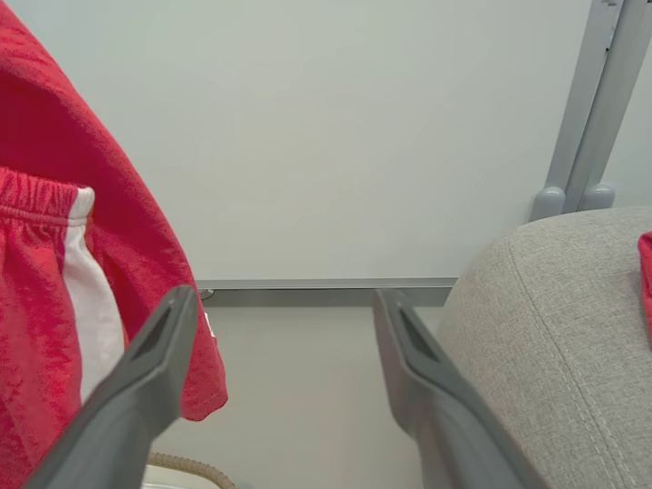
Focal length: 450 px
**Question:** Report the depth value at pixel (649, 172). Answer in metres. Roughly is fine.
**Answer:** approx. 0.65 metres

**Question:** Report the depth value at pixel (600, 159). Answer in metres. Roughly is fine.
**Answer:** approx. 0.64 metres

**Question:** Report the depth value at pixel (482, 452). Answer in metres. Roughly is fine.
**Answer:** approx. 0.07 metres

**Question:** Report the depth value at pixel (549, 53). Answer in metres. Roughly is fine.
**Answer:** approx. 0.57 metres

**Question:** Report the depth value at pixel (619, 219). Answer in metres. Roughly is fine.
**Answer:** approx. 0.38 metres

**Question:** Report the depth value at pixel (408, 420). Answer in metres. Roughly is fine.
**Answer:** approx. 0.08 metres

